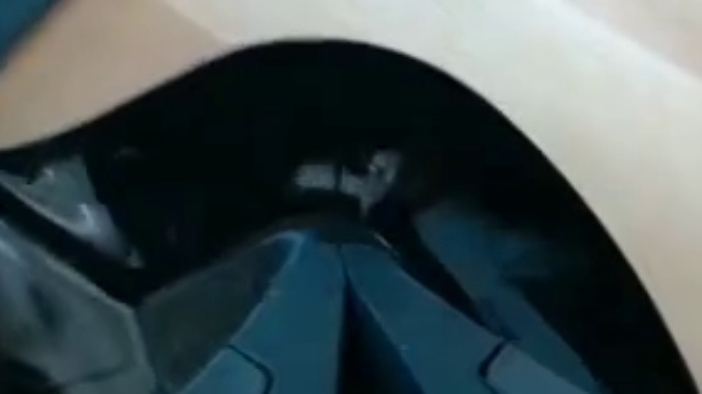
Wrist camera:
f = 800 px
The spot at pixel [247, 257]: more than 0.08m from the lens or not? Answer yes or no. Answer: yes
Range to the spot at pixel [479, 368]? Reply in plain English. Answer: I'd say 0.073m.
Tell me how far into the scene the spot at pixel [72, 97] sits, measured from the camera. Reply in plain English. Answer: I'd estimate 0.140m.
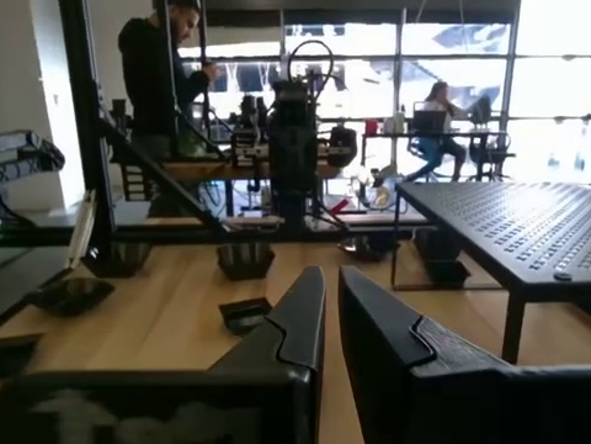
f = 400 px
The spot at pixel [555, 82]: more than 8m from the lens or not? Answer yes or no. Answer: no
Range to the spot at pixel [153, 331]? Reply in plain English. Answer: I'd say 0.472m.
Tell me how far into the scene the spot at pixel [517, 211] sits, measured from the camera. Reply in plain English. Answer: I'd estimate 0.379m.
